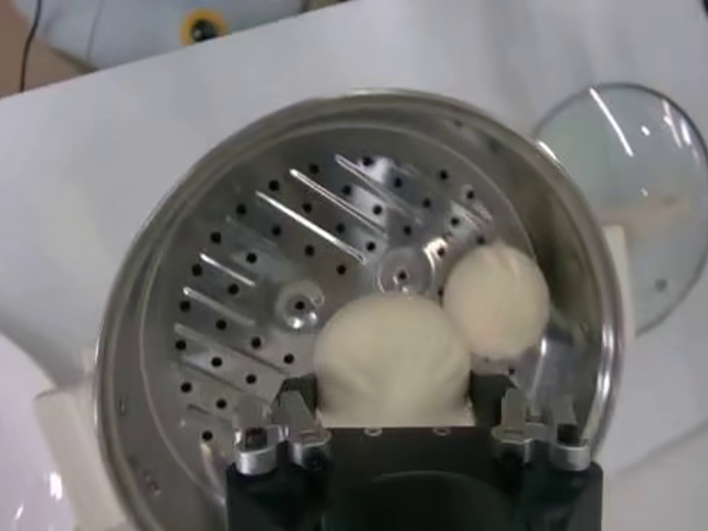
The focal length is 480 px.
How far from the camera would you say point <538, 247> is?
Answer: 33.4 cm
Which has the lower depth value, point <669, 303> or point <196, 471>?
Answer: Point <196, 471>
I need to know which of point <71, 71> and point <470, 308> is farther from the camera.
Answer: Point <71, 71>
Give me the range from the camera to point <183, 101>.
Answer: 42.7 cm
